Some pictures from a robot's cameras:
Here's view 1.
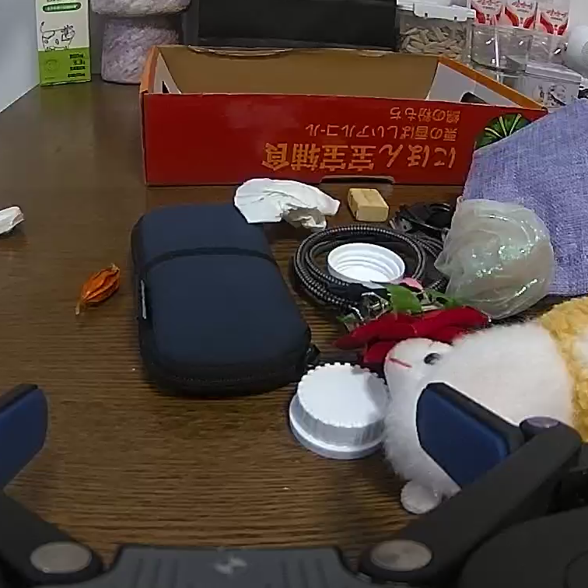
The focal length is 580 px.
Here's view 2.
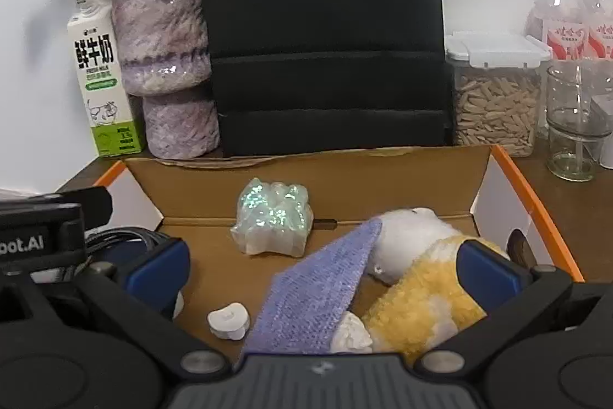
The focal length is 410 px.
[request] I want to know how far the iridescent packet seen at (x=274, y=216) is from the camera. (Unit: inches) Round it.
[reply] 12 inches
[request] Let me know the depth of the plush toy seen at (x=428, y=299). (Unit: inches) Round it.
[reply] 8 inches
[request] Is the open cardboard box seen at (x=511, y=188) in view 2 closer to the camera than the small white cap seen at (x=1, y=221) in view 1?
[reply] yep
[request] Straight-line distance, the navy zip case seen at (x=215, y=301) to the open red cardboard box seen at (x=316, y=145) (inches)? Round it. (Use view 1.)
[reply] 8 inches
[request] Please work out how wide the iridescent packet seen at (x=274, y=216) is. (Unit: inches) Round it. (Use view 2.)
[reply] 2 inches
